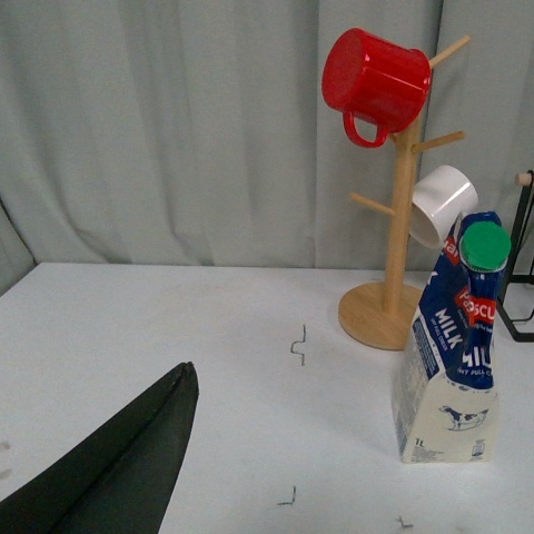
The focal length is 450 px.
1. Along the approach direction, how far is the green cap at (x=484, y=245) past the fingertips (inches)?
about 6.8 inches
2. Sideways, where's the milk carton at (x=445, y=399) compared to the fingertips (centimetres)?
7.4 centimetres to the right
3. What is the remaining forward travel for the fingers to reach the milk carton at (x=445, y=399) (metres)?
about 0.153 metres
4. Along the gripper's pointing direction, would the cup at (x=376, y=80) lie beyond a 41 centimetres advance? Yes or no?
no
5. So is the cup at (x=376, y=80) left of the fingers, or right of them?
right
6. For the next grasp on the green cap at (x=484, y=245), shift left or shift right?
right
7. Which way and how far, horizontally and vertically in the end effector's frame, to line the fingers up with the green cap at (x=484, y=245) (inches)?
3.5 inches to the right, then 2.1 inches down
